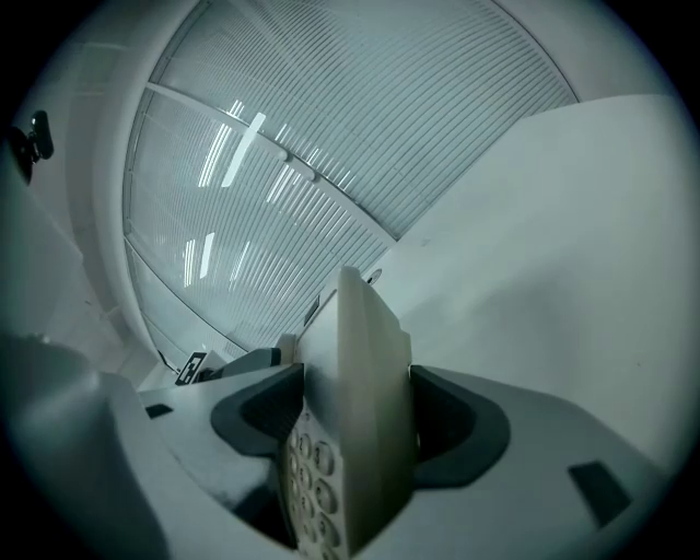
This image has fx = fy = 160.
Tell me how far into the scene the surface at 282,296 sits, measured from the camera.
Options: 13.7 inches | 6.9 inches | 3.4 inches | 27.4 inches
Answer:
27.4 inches
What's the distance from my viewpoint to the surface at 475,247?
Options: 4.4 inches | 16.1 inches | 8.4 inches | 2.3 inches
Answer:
8.4 inches
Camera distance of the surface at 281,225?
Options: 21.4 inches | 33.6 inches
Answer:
21.4 inches
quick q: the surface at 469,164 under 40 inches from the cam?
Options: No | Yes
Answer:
Yes
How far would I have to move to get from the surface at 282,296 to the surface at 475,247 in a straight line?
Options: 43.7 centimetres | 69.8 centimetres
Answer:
69.8 centimetres
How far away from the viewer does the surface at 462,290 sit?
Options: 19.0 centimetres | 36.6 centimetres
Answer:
19.0 centimetres
